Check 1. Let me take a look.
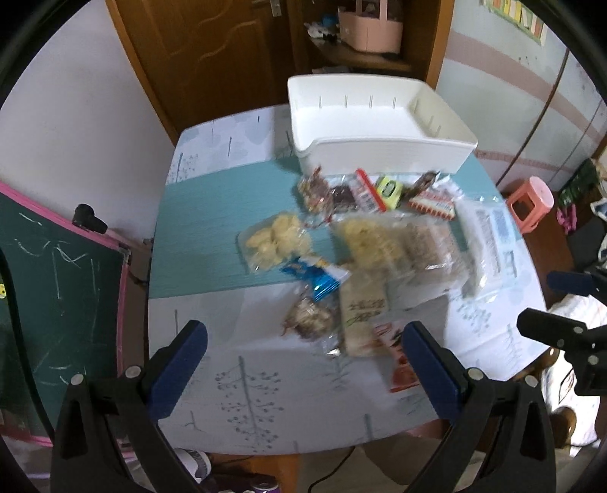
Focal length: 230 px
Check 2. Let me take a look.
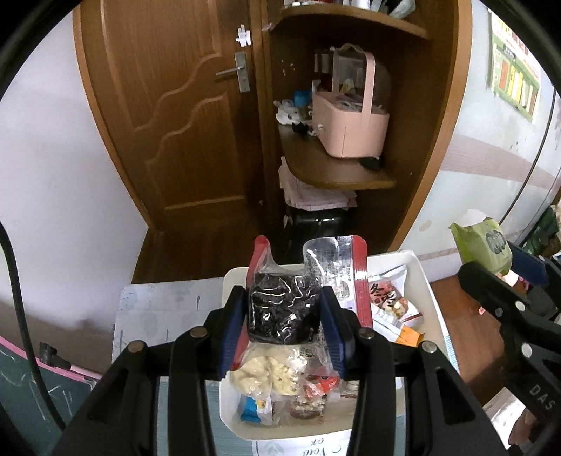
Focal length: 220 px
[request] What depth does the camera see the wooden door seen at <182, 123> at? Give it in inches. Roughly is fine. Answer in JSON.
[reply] {"result_in": 33}
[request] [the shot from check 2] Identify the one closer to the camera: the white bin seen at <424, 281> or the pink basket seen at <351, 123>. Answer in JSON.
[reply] {"result": "white bin"}
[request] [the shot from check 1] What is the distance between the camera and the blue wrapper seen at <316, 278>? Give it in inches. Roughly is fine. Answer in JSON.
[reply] {"result_in": 10}
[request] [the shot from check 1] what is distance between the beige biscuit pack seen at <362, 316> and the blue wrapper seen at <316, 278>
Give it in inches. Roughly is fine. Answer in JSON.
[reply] {"result_in": 3}
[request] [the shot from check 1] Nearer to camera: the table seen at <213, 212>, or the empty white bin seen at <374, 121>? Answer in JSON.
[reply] {"result": "table"}
